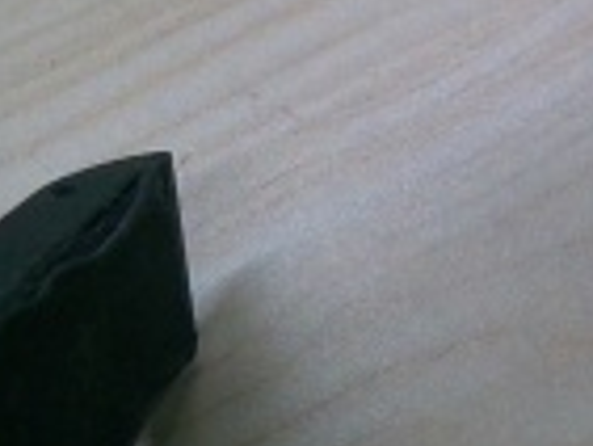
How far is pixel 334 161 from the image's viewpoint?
112 mm

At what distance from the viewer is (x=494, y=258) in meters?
0.103

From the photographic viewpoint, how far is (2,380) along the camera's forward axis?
0.069m

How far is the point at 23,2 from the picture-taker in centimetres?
13.1

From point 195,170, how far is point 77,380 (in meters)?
0.043

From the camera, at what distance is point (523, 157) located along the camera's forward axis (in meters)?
0.106

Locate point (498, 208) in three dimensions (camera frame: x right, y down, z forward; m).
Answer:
(0.023, -0.002, 0.105)

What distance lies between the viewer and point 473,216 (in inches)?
4.13

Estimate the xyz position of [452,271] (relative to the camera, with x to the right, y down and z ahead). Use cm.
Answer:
(1.8, 0.6, 10.3)

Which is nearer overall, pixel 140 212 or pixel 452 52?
pixel 140 212

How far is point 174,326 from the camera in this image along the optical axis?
92 millimetres

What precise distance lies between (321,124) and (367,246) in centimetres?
1.7

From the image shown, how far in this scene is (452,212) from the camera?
10.6 centimetres

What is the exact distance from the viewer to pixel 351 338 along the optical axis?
10.3 centimetres

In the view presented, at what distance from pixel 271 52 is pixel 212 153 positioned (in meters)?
0.015

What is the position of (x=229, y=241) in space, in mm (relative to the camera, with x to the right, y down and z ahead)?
(-7, 2, 111)

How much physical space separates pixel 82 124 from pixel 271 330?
0.037 meters

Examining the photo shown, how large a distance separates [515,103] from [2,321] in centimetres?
6.5

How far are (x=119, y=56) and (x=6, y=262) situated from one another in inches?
2.14

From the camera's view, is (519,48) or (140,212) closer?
(140,212)
